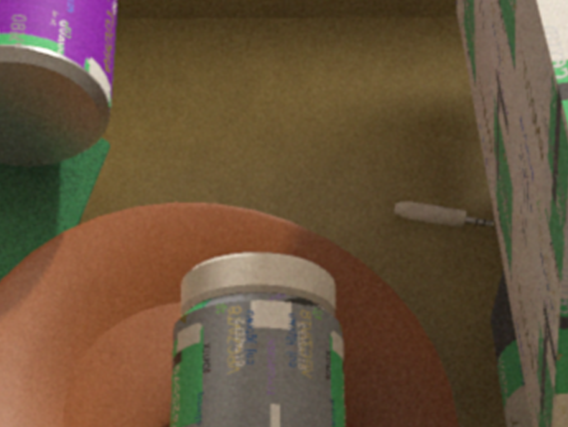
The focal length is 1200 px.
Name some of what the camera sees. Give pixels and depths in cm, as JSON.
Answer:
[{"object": "can", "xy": [27, 20], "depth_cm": 46.5}]

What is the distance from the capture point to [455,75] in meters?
0.645

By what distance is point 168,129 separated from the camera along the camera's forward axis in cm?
61.4

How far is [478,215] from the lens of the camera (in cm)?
58.8

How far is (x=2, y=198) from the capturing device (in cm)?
50.3

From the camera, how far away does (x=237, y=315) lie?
413 millimetres

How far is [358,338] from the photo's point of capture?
500 mm
